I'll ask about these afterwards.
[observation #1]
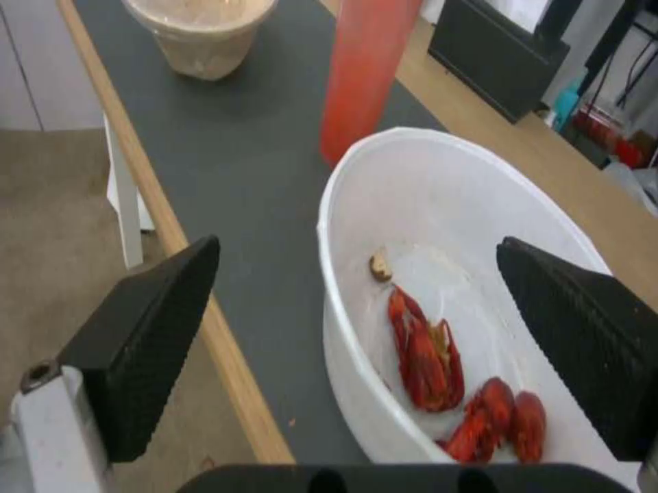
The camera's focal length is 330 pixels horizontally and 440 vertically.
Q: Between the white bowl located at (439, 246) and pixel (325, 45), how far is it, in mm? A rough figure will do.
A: About 355 mm
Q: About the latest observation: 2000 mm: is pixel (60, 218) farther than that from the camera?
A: No
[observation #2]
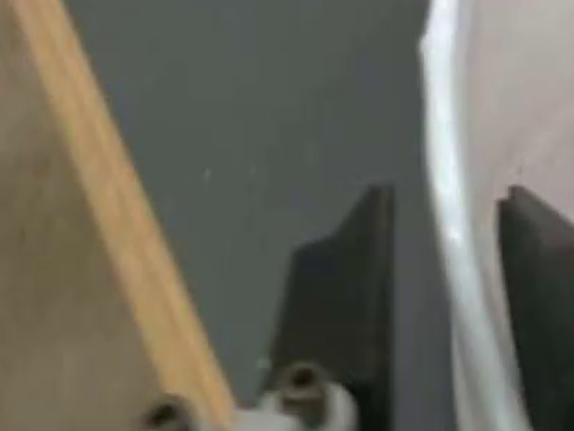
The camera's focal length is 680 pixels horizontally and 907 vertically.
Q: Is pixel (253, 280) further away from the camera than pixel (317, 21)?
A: No
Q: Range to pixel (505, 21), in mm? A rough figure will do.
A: About 159 mm
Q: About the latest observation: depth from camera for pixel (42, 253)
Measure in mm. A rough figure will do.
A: About 1135 mm
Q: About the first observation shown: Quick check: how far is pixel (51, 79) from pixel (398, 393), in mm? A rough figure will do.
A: About 1625 mm
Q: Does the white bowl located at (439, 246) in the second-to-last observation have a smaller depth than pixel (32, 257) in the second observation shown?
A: Yes
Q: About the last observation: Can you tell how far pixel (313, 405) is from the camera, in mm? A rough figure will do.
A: About 79 mm
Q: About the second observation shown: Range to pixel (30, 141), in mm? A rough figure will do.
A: About 1219 mm
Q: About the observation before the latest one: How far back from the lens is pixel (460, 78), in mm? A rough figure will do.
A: About 627 mm
